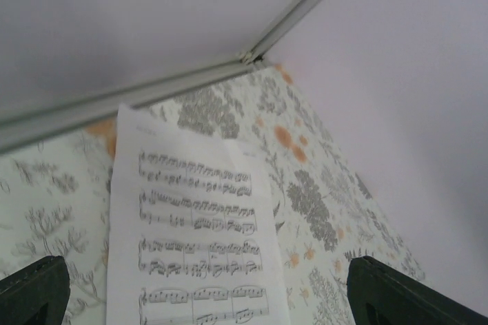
**Question:** so is the page at (x=194, y=273) left of the tool tip or what
(yes/no)
**Answer:** Yes

**Question:** In the tool frame, what's the up-or-down component of the offset to the page at (x=194, y=273) from the tool axis? A rough figure will do.
**Answer:** 0.15 m down

**Question:** The page at (x=194, y=273): how far in front of the fingers, along the direction the hand points? A rough figure will do.
**Answer:** About 0.15 m

